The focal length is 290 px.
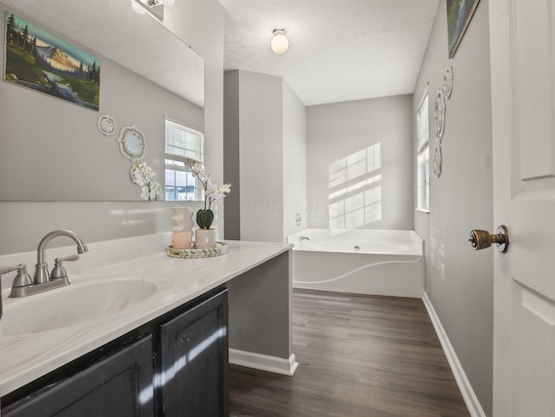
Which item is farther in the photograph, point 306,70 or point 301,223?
point 301,223

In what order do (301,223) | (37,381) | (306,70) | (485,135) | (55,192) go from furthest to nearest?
(301,223)
(306,70)
(485,135)
(55,192)
(37,381)

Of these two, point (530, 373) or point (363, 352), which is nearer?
point (530, 373)

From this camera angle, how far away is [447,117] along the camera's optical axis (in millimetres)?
2026

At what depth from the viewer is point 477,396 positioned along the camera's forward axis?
141 cm

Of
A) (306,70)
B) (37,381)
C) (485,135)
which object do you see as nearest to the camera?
(37,381)

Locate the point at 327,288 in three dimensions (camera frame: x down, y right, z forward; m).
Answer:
(0.95, 0.60, 3.43)

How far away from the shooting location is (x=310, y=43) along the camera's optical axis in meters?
2.75

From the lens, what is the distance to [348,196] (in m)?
4.52

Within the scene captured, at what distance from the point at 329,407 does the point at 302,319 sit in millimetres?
1094

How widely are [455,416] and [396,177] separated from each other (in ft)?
11.0

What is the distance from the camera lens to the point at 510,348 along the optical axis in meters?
0.69

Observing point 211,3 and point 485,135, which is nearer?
point 485,135

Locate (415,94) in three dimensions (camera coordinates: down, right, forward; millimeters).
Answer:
(-1571, 1895, 3944)

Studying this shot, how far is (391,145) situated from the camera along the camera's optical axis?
4.31m

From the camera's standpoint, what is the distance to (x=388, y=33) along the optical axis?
8.53 feet

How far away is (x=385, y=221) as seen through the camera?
4327 millimetres

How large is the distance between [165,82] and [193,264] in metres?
1.02

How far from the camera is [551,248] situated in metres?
0.52

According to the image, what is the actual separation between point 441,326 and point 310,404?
4.25 feet

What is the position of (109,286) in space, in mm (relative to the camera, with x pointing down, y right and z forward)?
(287, -617, 1062)

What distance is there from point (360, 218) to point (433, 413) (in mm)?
3167

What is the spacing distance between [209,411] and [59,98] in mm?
1300
